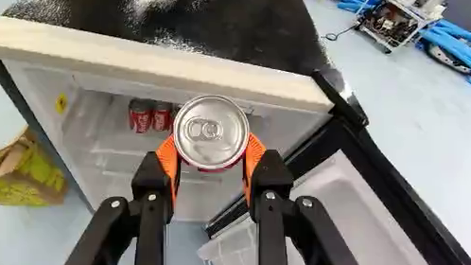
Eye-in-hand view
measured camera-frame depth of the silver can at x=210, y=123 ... 0.176 meters.
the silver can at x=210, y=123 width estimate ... 0.057 meters.
